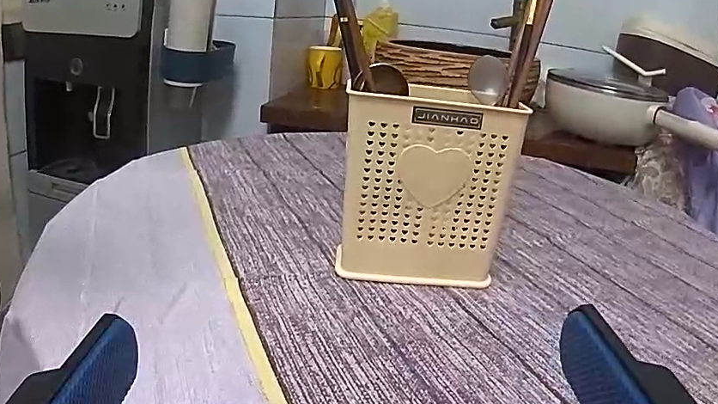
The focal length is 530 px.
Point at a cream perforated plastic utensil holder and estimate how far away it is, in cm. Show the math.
Location: (428, 157)
Edge pixels: (345, 179), (509, 191)
Size in pixels = √((509 - 345)² + (191 - 179)²) = 164 px
Actual size ≈ 12.9 cm
Depth = focal length × actual size / size in pixels = 530 × 12.9 / 164 = 41.7 cm
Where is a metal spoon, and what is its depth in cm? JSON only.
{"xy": [490, 72], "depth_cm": 43.0}
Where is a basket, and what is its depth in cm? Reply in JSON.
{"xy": [433, 64], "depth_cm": 103.1}
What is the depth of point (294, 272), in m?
0.426
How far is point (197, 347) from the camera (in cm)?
31.5
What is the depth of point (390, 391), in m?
0.295
